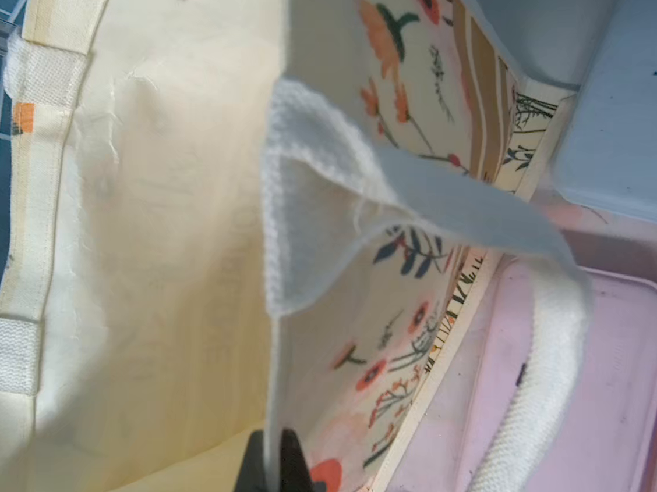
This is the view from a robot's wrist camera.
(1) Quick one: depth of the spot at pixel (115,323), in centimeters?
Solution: 25.2
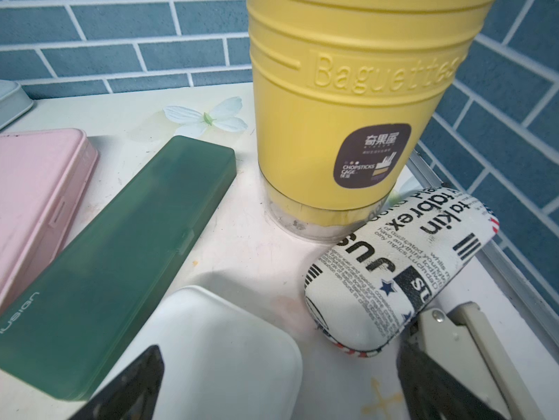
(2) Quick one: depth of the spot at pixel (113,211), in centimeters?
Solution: 18.2
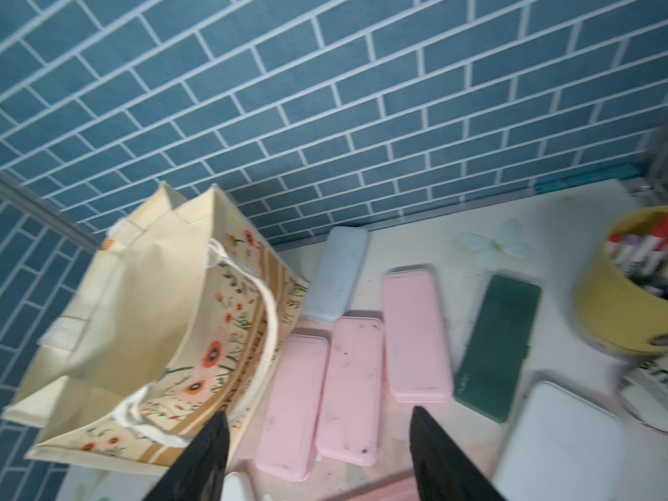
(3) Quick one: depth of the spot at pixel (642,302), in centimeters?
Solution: 30.3
